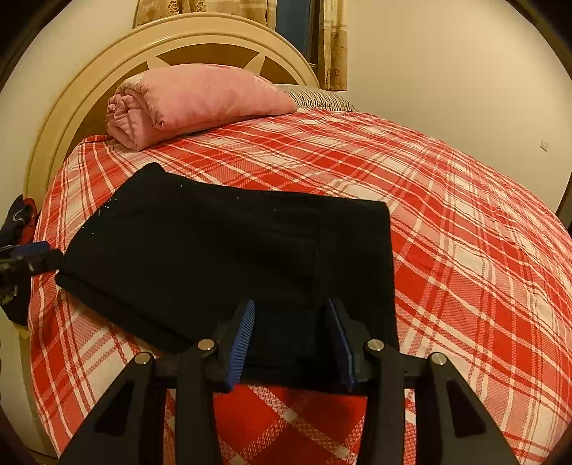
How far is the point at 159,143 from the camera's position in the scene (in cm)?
43.5

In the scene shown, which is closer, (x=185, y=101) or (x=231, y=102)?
(x=185, y=101)

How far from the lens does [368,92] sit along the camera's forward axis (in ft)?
4.32

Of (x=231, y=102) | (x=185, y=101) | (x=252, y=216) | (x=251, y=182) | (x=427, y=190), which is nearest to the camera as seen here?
(x=252, y=216)

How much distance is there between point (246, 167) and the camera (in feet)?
1.04

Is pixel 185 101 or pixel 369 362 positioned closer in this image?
pixel 369 362

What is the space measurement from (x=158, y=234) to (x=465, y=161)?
100.8cm

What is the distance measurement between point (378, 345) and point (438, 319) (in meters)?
0.12

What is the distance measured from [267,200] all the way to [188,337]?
116 mm

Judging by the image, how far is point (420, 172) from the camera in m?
0.39

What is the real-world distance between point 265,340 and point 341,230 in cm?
8.1

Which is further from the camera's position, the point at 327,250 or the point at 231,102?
the point at 231,102

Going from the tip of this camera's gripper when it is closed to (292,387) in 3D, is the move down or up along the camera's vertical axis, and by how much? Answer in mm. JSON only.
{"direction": "down", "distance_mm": 43}

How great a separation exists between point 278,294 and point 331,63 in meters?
1.83

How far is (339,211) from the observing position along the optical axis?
0.492ft

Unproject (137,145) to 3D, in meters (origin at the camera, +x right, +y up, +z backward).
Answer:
(-0.354, 0.238, -0.387)

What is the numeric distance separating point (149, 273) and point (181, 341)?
4.8 cm

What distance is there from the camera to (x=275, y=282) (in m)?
0.12

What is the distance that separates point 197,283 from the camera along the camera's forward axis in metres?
0.12

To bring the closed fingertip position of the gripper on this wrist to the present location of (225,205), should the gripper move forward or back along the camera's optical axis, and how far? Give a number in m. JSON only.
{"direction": "forward", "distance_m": 0.033}

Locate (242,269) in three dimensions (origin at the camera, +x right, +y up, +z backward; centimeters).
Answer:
(-2.7, -1.4, -12.9)

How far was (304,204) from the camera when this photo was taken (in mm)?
162

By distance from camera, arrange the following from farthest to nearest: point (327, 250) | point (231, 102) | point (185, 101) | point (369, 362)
point (231, 102) > point (185, 101) > point (327, 250) > point (369, 362)

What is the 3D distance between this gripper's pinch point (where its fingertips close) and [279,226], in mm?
53

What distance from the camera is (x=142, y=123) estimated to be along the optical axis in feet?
1.21

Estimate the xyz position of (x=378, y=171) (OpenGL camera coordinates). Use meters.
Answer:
(0.158, 0.131, -0.347)

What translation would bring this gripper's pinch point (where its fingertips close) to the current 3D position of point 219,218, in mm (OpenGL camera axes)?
(-50, 56, -22)
